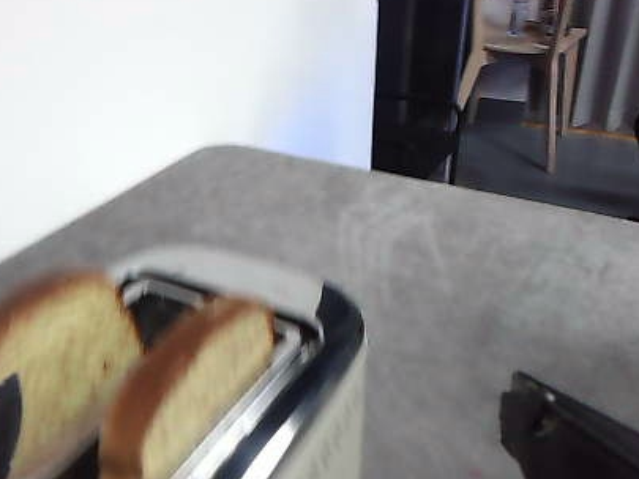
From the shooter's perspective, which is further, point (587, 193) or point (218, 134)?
point (587, 193)

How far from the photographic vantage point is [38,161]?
0.78 m

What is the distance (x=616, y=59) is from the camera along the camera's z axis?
3120 millimetres

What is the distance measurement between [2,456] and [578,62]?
3.37 meters

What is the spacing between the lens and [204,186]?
0.94 m

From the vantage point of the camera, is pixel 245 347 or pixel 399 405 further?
pixel 399 405

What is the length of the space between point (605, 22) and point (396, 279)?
2749 millimetres

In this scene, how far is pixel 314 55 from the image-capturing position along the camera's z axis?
1327mm

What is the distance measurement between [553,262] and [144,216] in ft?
1.53

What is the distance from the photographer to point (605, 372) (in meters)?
0.61

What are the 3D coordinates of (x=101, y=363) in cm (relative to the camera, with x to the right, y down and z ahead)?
(-10.0, 5.7, 32.3)

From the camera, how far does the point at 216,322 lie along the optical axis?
0.933ft

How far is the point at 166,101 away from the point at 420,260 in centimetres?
42.5

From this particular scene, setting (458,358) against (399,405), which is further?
(458,358)

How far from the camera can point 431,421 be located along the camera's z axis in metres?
0.55

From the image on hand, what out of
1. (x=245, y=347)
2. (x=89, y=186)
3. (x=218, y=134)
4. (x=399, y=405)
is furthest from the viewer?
(x=218, y=134)

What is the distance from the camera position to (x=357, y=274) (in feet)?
2.43

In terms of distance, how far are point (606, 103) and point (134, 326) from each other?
3.21m

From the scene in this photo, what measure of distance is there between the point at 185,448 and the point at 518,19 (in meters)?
3.07

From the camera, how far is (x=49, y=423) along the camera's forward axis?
0.29 meters

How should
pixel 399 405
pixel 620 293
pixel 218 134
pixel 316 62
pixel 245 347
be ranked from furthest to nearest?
pixel 316 62
pixel 218 134
pixel 620 293
pixel 399 405
pixel 245 347

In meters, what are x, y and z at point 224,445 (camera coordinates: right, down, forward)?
(-0.037, 0.081, 0.279)

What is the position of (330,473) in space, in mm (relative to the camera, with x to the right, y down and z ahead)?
(5, 110, 334)
